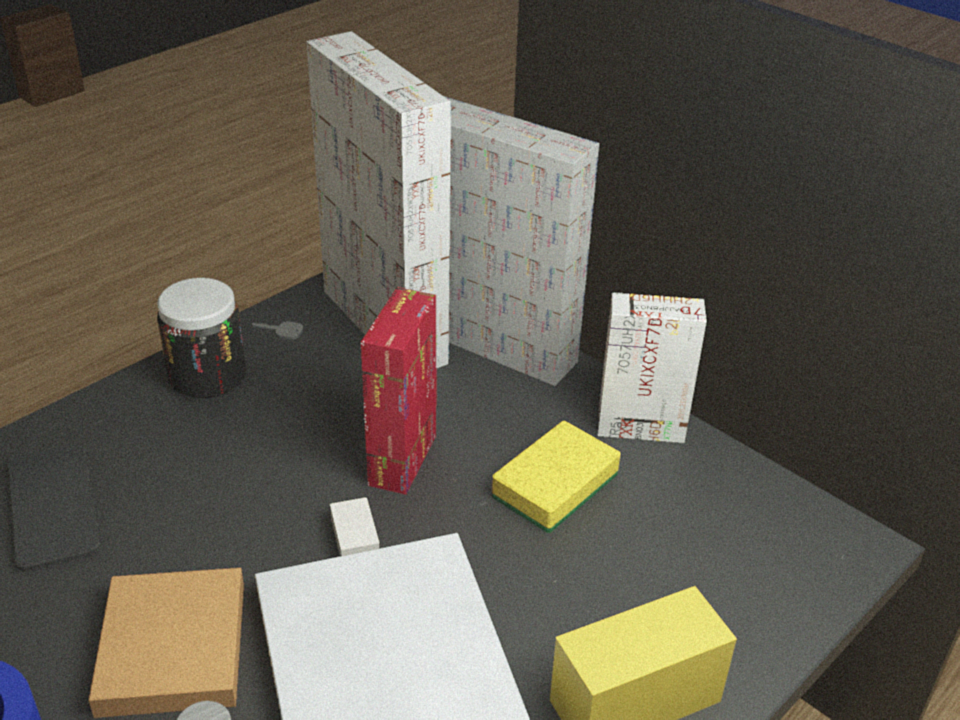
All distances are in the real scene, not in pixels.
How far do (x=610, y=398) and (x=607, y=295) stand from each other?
0.457 meters

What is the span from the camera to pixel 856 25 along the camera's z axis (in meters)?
3.741

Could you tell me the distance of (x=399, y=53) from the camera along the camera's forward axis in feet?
11.377

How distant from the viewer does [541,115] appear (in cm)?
151.6

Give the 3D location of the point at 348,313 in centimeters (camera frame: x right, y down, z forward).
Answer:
(-15.3, -5.4, 132.1)

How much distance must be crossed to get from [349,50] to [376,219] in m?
0.173

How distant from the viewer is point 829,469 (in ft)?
4.670

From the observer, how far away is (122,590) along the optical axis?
0.963 meters

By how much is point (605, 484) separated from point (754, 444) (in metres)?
0.455

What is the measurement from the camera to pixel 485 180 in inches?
44.80

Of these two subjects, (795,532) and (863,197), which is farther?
(863,197)

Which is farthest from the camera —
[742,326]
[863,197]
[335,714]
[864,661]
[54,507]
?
[864,661]

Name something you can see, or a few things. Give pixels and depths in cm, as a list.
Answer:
- sponge (555, 476): 107.7 cm
- box (400, 389): 101.6 cm

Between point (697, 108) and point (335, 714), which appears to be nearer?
point (335, 714)

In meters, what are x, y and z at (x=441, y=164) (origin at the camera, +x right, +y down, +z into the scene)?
(-0.037, -0.190, 1.102)

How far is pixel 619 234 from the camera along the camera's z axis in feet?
4.946

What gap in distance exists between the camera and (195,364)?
116.8cm

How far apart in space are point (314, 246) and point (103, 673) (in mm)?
1767
